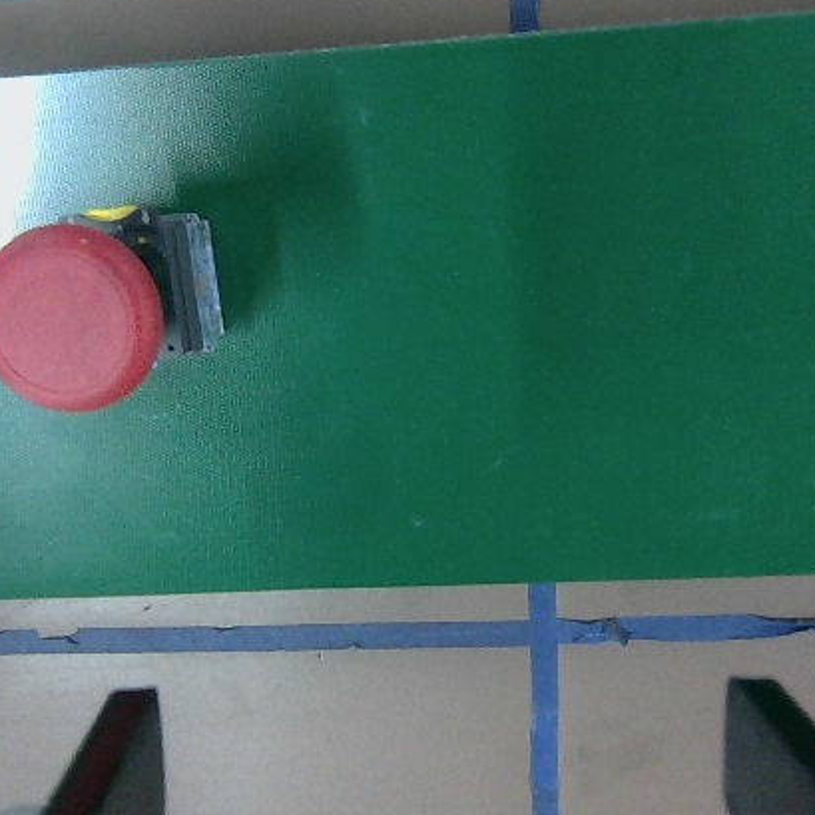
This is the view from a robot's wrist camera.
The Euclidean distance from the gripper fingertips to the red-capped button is 107 mm.
